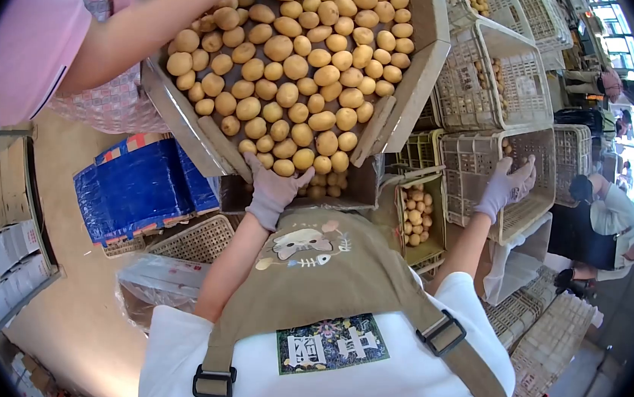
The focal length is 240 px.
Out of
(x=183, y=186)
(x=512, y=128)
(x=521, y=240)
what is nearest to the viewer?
(x=512, y=128)

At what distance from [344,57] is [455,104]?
55.0 centimetres

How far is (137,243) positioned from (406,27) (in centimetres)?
140.9

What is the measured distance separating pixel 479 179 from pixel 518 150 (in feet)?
1.915

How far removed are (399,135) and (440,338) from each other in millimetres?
338

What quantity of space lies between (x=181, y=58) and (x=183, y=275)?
86.5 centimetres

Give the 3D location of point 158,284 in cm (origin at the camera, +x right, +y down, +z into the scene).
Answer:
(-61.1, 33.9, 71.3)

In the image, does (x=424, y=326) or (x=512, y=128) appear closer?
(x=424, y=326)

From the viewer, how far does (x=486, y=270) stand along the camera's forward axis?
2.190 feet

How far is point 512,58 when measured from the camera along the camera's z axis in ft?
2.317

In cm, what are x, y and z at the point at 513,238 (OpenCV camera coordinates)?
(67.9, 14.4, 58.8)

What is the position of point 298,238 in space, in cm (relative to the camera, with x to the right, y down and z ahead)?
(-2.7, 6.0, 34.9)

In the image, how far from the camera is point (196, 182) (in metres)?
0.798

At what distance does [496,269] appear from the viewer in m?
0.618

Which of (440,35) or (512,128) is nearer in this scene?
(440,35)

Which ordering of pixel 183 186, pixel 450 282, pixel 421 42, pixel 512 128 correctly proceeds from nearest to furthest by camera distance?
pixel 450 282 → pixel 421 42 → pixel 512 128 → pixel 183 186

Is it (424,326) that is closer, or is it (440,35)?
(424,326)

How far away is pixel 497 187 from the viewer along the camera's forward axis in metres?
0.332

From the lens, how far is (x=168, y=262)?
90.7 centimetres

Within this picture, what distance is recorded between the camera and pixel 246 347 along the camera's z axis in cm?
18.5

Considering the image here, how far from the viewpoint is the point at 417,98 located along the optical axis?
1.244ft

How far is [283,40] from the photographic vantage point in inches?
14.01

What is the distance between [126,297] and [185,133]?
88.8 centimetres
